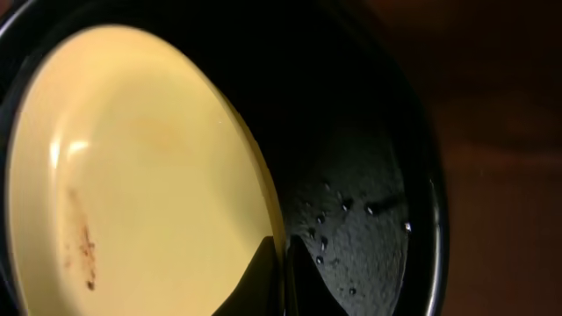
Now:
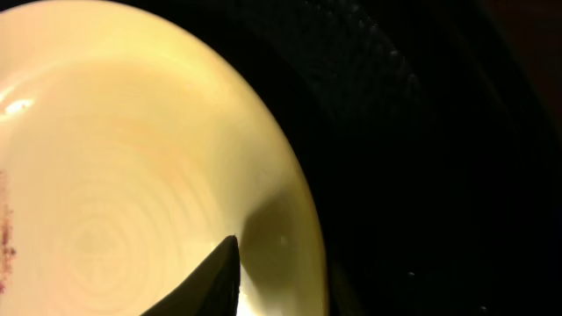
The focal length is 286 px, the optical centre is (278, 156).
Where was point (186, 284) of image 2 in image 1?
on the gripper
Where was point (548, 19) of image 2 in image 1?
[416, 39]
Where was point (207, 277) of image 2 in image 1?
on the gripper
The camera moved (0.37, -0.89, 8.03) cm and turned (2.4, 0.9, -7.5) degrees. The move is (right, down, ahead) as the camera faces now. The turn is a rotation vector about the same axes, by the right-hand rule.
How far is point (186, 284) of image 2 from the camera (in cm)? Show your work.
In image 1: it moves with the camera, so can't triangulate
Estimated depth ≈ 6.3 cm
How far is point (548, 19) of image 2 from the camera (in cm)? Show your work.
In image 1: (416, 39)
Lens distortion: small
Corrected for the turn = (416, 39) rotated by (-2.4, -0.9, 7.5) degrees = (422, 72)
Disparity in x = 422 - 548 = -126 px
Pixels from centre = 422 - 278 = 144 px
Depth = (focal length × move right - pixels from centre × move ahead) / disparity = (286 × 0.37 - 144 × 8.03) / (-126) = (105.82 - 1156.32) / (-126) = -1050.5 / (-126) = 8.3 cm
